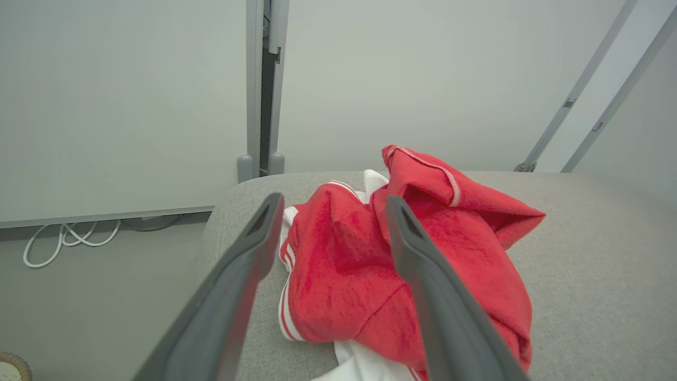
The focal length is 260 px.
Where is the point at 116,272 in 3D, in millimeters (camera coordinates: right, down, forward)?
(-517, 199, 589)

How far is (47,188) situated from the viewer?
0.539 metres

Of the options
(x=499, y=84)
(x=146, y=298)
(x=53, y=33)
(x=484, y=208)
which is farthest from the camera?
(x=499, y=84)

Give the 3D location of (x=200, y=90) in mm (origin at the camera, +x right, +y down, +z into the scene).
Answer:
(-282, -204, 533)

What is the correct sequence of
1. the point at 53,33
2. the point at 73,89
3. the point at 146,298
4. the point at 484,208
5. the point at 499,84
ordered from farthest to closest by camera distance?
the point at 499,84 → the point at 146,298 → the point at 73,89 → the point at 53,33 → the point at 484,208

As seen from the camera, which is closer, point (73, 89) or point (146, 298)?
point (73, 89)

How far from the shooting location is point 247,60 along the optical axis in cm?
53.0

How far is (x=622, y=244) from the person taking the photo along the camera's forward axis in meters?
0.401

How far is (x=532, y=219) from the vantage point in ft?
0.752

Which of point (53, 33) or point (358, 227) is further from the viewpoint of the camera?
point (53, 33)

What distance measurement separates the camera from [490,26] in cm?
64.3

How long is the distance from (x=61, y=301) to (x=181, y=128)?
1.459 feet

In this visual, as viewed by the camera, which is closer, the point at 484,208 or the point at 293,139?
the point at 484,208

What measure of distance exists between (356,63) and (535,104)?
688 millimetres

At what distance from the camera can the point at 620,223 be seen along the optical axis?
1.529 ft

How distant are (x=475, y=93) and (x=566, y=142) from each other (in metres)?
0.529

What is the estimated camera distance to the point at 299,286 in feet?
0.632

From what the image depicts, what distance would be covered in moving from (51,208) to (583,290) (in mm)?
1002

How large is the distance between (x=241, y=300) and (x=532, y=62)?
100.4cm

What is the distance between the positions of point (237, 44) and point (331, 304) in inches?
20.73

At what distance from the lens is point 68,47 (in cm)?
41.9

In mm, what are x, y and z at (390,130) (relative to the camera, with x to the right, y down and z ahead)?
(158, -167, 755)

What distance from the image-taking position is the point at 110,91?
0.479 meters
